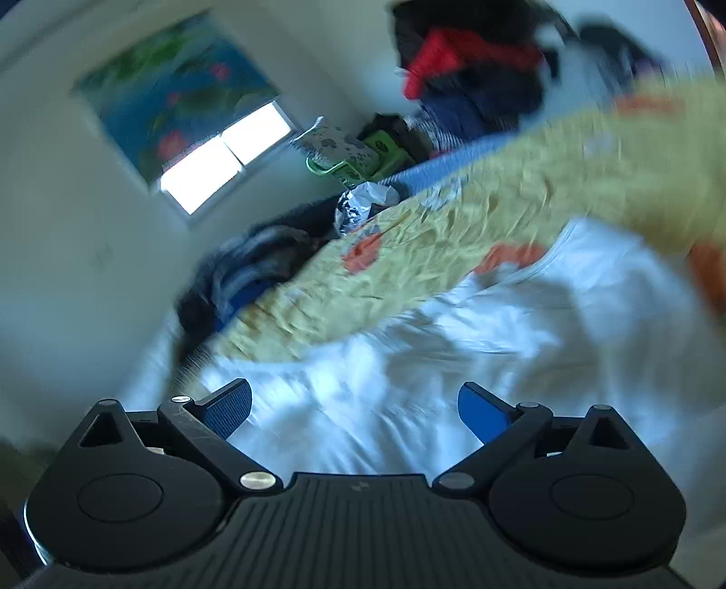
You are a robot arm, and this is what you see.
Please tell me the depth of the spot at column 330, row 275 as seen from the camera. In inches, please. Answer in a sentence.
It's about 23.7 inches away.
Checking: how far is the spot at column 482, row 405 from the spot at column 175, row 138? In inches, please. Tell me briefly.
About 93.8 inches apart.
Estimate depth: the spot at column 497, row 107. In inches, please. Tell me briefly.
About 43.5 inches from the camera.
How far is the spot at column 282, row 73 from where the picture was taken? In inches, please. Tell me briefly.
Looks like 84.1 inches.
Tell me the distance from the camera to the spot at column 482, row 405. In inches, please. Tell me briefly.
4.2 inches.
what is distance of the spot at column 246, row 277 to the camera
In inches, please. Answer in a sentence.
The camera is 29.4 inches from the spot at column 246, row 277.
